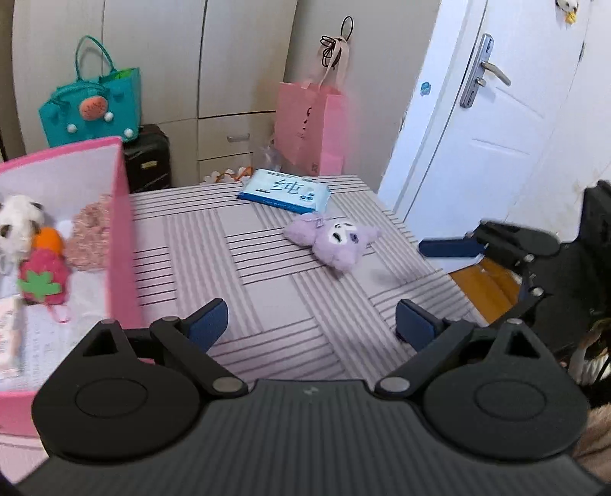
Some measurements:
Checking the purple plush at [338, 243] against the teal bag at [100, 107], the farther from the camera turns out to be the teal bag.
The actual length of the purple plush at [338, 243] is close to 10.2cm.
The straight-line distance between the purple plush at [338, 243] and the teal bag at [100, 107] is 73.5cm.
